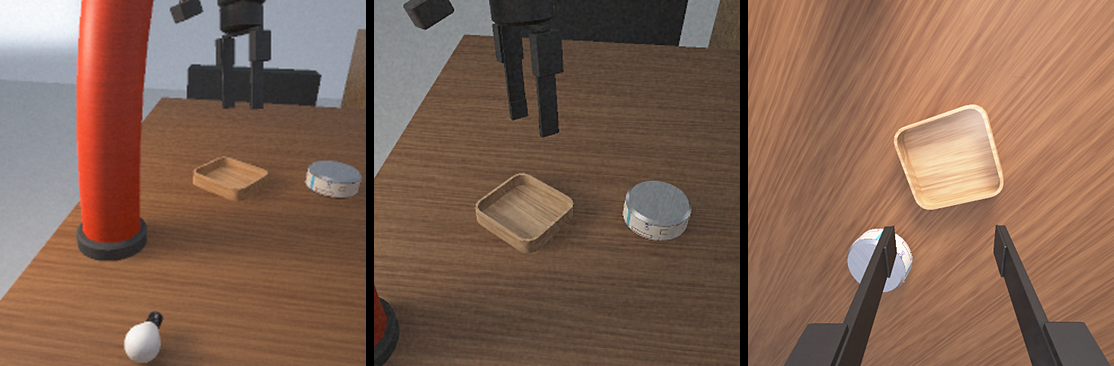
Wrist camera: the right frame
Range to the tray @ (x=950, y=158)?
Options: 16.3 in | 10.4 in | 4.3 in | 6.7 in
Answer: 10.4 in
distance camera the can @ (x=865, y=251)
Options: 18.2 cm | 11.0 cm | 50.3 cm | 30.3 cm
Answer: 30.3 cm
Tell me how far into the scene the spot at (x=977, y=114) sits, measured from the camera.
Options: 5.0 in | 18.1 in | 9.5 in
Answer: 9.5 in
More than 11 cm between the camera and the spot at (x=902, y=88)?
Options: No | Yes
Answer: Yes
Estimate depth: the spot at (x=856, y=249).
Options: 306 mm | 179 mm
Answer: 306 mm
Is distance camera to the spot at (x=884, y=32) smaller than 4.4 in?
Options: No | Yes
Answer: No
